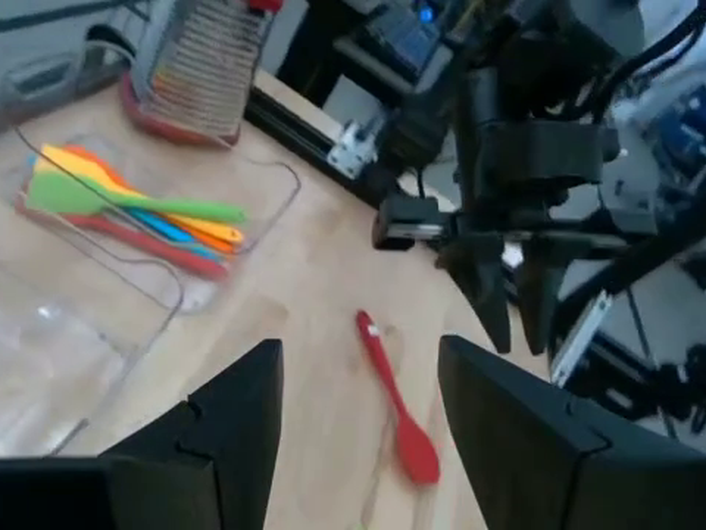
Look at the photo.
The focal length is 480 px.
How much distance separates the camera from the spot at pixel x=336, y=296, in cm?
56.4

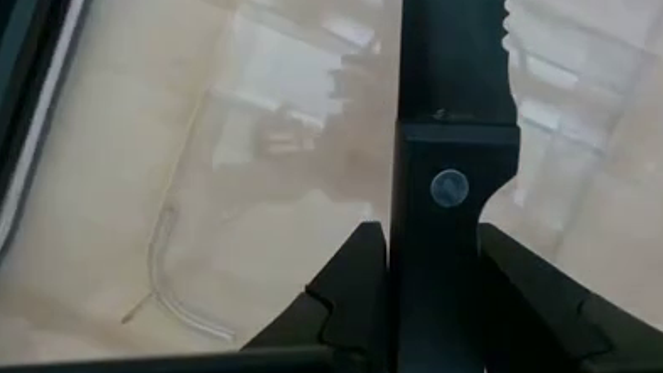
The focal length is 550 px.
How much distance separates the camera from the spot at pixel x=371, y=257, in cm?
8.9

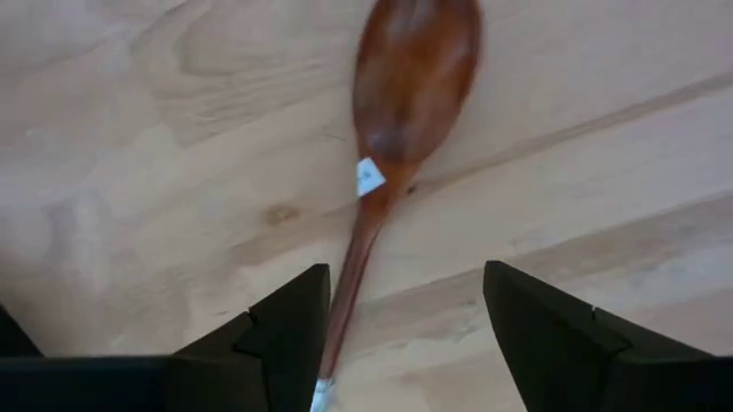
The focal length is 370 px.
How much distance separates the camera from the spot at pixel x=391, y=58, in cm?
13.0

